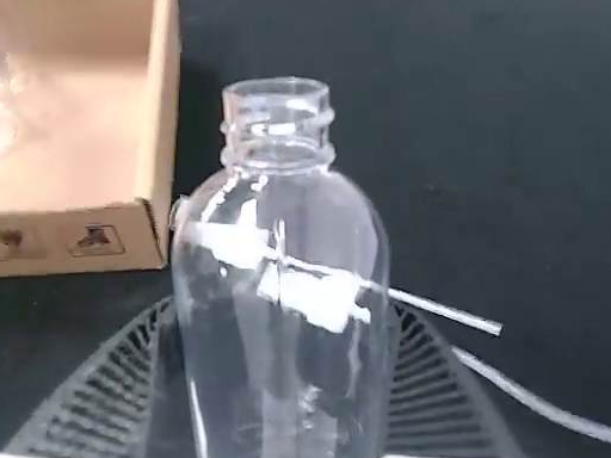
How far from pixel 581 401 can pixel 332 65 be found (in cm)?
20.2

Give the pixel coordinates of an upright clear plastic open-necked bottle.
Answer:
[282,297]

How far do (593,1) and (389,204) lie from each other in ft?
0.639

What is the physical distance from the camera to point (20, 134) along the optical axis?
274 millimetres

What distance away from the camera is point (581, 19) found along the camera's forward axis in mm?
324

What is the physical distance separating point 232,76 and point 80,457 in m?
0.234

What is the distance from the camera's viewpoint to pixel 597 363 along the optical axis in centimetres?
22.4

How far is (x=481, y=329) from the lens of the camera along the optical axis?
23.0 centimetres

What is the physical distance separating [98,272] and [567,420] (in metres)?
0.200

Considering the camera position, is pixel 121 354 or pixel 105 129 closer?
pixel 121 354

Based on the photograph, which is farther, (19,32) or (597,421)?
(19,32)

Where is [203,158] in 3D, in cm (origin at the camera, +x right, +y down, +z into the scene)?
(-5.2, -3.6, 27.1)

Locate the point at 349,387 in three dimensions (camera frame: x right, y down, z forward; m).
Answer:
(0.011, 0.039, 0.135)

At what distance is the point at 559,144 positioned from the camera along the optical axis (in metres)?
0.278

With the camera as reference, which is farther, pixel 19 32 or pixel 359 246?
pixel 19 32

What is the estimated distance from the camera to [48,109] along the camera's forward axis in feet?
0.932

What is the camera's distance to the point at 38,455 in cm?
10.0

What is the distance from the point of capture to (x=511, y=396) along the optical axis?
21.7 centimetres
